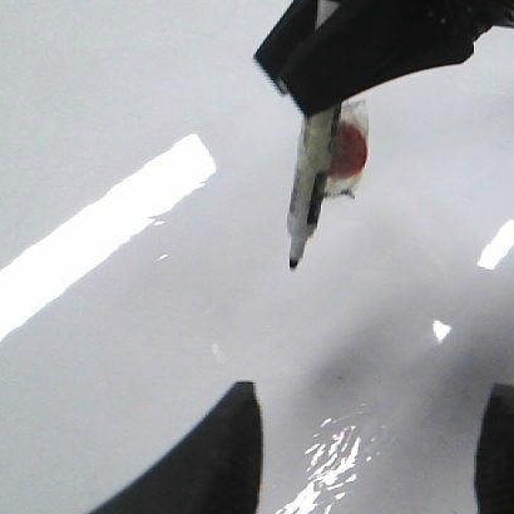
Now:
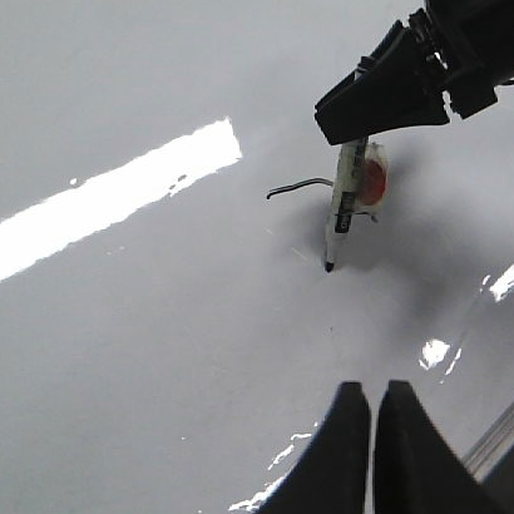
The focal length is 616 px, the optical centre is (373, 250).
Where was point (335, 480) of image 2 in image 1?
on the gripper
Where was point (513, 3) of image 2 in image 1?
moved
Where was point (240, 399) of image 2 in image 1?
hidden
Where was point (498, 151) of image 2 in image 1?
[467, 156]
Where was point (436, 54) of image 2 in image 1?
moved
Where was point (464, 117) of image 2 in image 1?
moved
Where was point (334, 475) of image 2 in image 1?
on the gripper
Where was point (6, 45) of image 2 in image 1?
out of view
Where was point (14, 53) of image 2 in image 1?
out of view
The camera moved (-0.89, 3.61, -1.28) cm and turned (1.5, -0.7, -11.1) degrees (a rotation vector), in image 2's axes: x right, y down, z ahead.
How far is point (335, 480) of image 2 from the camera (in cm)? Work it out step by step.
Same point in image 1: it moves with the camera, so can't triangulate
Depth by eye ≈ 7.8 cm
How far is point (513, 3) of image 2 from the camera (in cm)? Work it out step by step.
Same point in image 1: it moved, so can't triangulate
Depth by eye ≈ 29.1 cm
